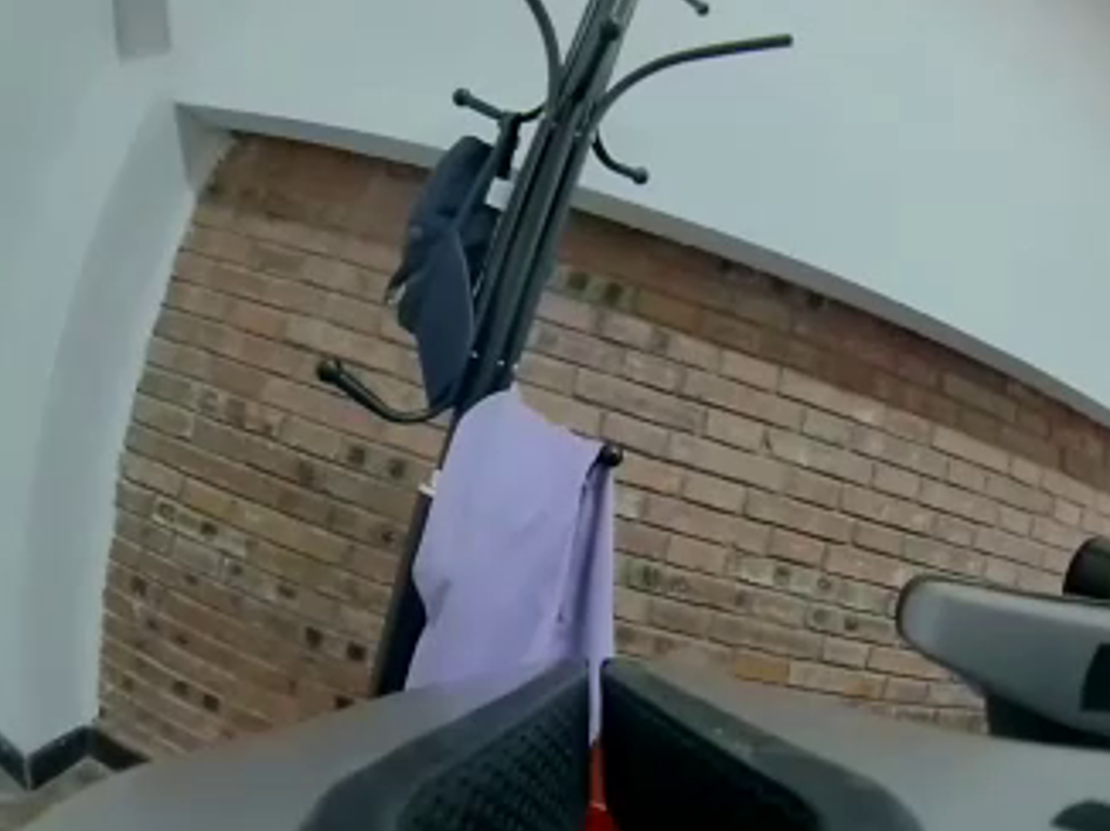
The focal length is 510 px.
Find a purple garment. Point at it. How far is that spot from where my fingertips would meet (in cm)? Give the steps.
Where the fingertips would meet: at (614, 652), depth ~ 11.0 cm
Purple garment: at (522, 529), depth ~ 39.5 cm
Forward = object depth - fingertip depth = 39.5 - 11.0 = 28.5 cm
Right of the fingertips ~ -5.2 cm
Down from the fingertips ~ 3.6 cm
Straight-line distance = sqrt(forward**2 + right**2 + down**2) = sqrt(28.5**2 + (-5.2)**2 + 3.6**2) = 29.2 cm
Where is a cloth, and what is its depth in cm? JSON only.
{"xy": [454, 226], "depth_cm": 42.4}
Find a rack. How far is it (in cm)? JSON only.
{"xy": [583, 86], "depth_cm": 41.3}
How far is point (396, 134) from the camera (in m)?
0.737
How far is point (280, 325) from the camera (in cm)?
86.6
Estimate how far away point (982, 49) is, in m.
0.817
